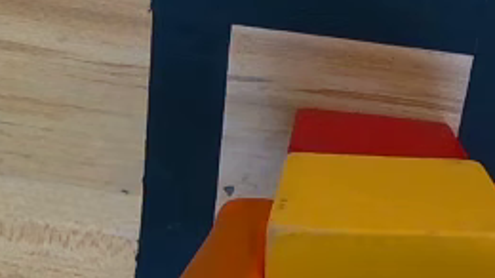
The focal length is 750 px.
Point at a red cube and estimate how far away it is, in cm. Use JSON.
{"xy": [376, 134], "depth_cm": 18.1}
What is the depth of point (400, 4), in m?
0.187
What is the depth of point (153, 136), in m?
0.198
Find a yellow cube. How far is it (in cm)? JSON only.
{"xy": [391, 263], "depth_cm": 11.2}
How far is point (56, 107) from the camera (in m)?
0.195
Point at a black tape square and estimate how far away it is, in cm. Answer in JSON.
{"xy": [183, 122], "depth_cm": 19.7}
